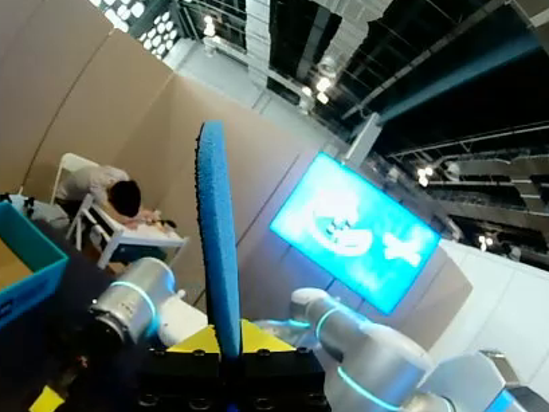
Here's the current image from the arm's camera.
Q1. how far away is the surface at (320, 263) from the camera in this shot
[m] Tell me briefly.
A1. 1.88 m from the camera.

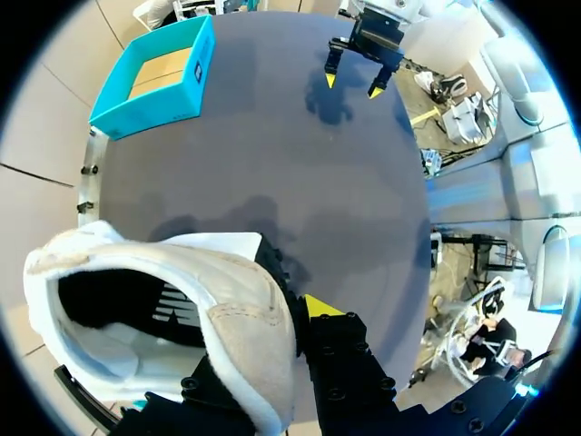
Q2. how far away is the surface at (409, 227) from the camera in this shot
[m] Tell me briefly.
A2. 0.46 m from the camera.

